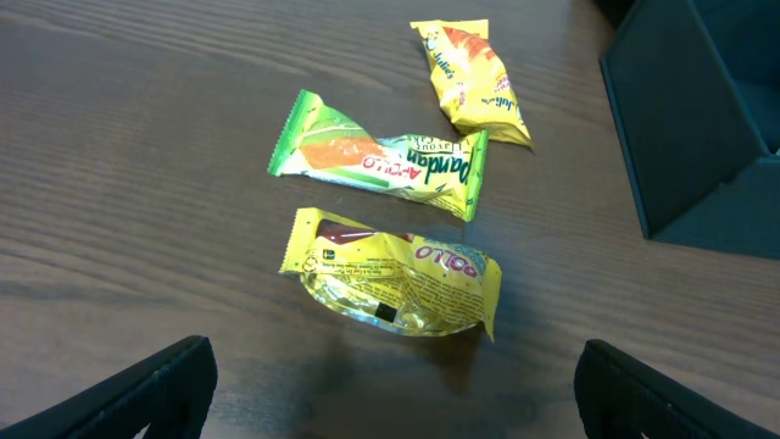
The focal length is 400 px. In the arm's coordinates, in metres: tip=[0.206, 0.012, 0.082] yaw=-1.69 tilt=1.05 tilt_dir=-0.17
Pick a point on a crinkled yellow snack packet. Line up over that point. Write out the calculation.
Crinkled yellow snack packet: at (412, 284)
Going straight down, the gripper lands at: (368, 415)
Gap right in the picture ≈ 0.017 m
Gap up in the picture ≈ 0.052 m
Picture right, in the arm's axes = (cos(yaw), sin(yaw)) = (cos(-1.69), sin(-1.69)) = (-0.119, -0.993)
Picture up, in the arm's axes = (-sin(yaw), cos(yaw)) = (0.993, -0.119)
Move = gap right × picture right + gap up × picture up = 0.017 × (-0.119, -0.993) + 0.052 × (0.993, -0.119) = (0.050, -0.023) m
Target = tip + move = (0.206, 0.012) + (0.050, -0.023) = (0.256, -0.011) m
Distance to move = √(0.050² + (-0.023)²) = 0.055 m
Already lined up (within 0.02 m)? 0.055 ≥ 0.02, so no
